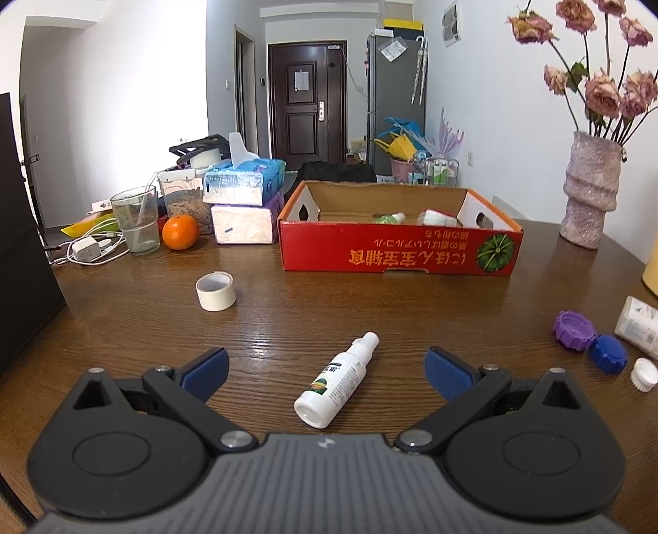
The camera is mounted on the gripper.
1. Assuming the lens faces north, is the spray bottle @ <318, 405> west or east of the tape roll?
east
2. Pulled directly away from the camera, would the tape roll lead the way ahead of the spray bottle @ <318, 405>?
yes
3. Scanning the image right to left, which of the spray bottle @ <318, 405> or the tape roll would the arm reach last?
the tape roll
4. Which of the tape roll or the spray bottle @ <318, 405> could a straight wire from the camera reach only using the longer length?
the tape roll
5. Which of the tape roll or the spray bottle @ <318, 405> would a wiper moving downward from the image's top border reach sooner?
the tape roll
6. Which has less clearance from the photo's bottom edge, the tape roll or the spray bottle @ <318, 405>?
the spray bottle
